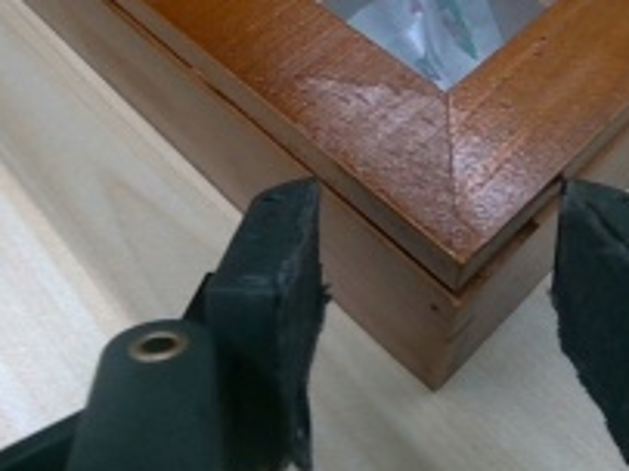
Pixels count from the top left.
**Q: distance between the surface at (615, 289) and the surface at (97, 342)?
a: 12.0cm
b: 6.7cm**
a

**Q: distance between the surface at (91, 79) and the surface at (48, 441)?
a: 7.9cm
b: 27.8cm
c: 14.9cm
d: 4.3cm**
c

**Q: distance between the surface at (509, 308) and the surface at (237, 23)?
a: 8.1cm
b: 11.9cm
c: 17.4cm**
a

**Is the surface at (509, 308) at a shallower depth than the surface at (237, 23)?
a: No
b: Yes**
a

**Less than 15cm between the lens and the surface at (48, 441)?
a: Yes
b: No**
a

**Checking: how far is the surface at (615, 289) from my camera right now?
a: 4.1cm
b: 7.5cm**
b

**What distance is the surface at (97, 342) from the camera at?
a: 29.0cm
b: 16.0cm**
b

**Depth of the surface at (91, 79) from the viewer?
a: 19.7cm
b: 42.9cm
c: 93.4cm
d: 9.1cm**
a

